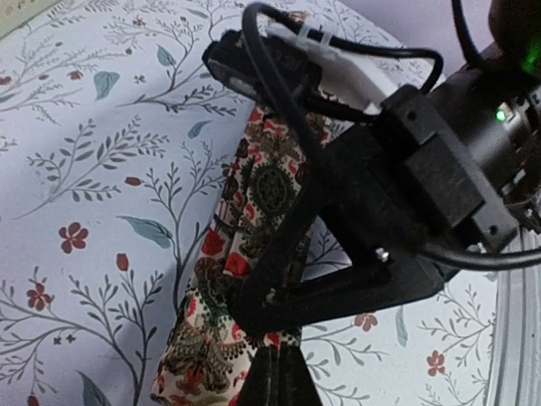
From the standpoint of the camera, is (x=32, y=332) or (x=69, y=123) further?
(x=69, y=123)

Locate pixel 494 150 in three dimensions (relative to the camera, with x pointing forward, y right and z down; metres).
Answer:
(0.113, 0.088, -0.020)

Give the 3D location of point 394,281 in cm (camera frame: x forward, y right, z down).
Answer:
(11.5, 4.4, 2.8)

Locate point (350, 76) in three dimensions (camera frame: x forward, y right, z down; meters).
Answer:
(0.134, 0.034, -0.054)

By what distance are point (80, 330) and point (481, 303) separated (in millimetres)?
277

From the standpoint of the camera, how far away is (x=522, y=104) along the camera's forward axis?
0.366 feet

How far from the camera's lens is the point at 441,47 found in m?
0.515

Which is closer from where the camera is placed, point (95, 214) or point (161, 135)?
point (95, 214)

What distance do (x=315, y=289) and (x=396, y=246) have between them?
44 mm

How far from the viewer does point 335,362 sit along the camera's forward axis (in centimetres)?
16.7

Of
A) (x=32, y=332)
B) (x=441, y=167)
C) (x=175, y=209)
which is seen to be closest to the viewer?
(x=441, y=167)

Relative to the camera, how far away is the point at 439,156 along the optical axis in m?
0.094

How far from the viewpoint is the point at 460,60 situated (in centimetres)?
51.2

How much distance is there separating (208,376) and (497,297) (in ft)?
0.838

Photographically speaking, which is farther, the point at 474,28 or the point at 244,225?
the point at 474,28

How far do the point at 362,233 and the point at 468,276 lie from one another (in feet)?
0.603

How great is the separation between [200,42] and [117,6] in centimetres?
9.8

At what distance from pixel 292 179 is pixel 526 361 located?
10.13 inches

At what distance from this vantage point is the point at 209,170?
0.206 meters

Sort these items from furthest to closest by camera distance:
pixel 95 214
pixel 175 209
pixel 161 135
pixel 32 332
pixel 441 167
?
pixel 161 135 → pixel 175 209 → pixel 95 214 → pixel 32 332 → pixel 441 167

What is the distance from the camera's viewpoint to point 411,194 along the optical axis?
105mm

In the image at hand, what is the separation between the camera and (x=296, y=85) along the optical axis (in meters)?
0.137

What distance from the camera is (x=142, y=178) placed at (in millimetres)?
186
